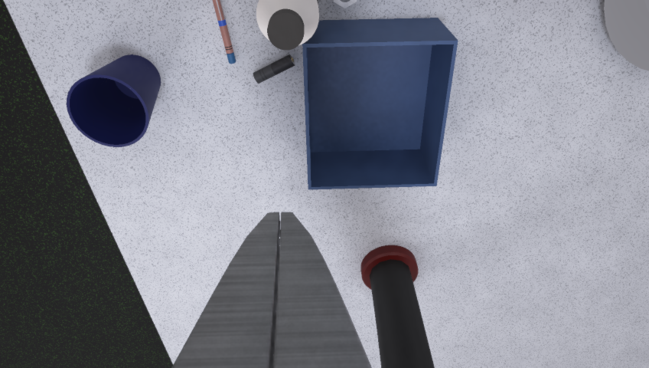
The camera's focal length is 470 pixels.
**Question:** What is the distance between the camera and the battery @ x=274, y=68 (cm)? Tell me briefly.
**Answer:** From where the picture was taken, the battery @ x=274, y=68 is about 55.1cm away.

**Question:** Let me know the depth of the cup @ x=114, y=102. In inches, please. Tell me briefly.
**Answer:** Seen from the camera, the cup @ x=114, y=102 lies at a depth of 21.7in.

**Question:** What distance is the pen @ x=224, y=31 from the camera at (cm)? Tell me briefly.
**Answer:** The distance from the camera to the pen @ x=224, y=31 is 53.0cm.

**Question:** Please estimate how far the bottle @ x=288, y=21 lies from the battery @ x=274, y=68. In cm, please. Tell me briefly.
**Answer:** Straight-line distance, the bottle @ x=288, y=21 to the battery @ x=274, y=68: 18.0cm.

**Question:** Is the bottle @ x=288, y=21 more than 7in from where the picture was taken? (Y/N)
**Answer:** Y.

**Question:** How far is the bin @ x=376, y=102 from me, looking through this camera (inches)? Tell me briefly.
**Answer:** Along the camera's viewing axis, the bin @ x=376, y=102 is 23.3in out.

